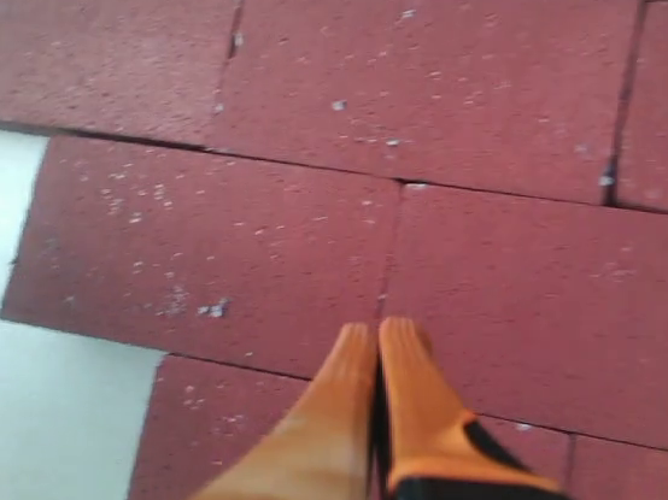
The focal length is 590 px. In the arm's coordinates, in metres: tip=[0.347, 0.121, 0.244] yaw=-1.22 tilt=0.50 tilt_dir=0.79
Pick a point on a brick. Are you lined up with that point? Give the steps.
Brick: at (486, 89)
Where the gripper would land: (461, 301)
Offset right in the picture ≈ 0.013 m
Offset up in the picture ≈ 0.123 m
Picture right, in the arm's axes = (cos(yaw), sin(yaw)) = (cos(-1.22), sin(-1.22)) = (0.344, -0.939)
Picture up, in the arm's axes = (-sin(yaw), cos(yaw)) = (0.939, 0.344)
Move = offset right · picture right + offset up · picture up = 0.013 · (0.344, -0.939) + 0.123 · (0.939, 0.344) = (0.120, 0.030) m
New position = tip + move = (0.347, 0.121) + (0.120, 0.030) = (0.467, 0.151) m
Distance to move = √(0.120² + 0.030²) = 0.124 m
Lined up (within 0.02 m)? 0.124 ≥ 0.02, so no
